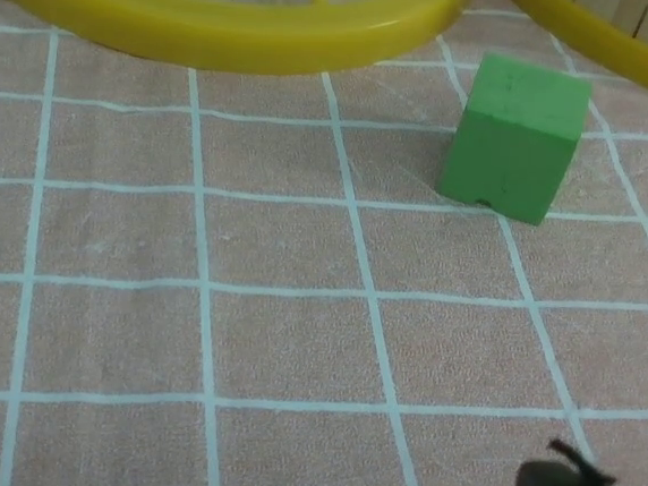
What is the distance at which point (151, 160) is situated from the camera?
12.08 inches

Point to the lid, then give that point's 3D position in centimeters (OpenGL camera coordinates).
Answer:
(220, 40), at (-3.4, 6.7, -33.8)

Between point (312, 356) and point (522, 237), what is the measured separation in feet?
0.29

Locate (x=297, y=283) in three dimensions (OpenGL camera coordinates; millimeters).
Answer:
(-7, -11, -282)

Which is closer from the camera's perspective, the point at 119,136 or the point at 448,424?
the point at 448,424

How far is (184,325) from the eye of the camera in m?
0.26

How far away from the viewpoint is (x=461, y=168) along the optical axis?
317mm

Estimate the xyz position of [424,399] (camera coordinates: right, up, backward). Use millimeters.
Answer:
(25, -40, -263)

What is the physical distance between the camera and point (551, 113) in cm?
31.1

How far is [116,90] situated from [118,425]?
0.434ft

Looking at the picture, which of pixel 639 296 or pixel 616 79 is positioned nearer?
pixel 639 296

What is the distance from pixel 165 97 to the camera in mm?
330

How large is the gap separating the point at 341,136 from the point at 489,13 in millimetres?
110

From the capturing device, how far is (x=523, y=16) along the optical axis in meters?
0.41

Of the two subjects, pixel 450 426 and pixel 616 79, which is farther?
pixel 616 79

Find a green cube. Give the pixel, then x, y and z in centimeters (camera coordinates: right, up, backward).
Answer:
(513,136), at (5.5, 3.1, -30.7)

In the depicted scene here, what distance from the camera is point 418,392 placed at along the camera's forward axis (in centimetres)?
26.3

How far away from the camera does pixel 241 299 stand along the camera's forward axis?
0.897ft

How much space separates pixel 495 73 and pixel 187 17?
0.10m
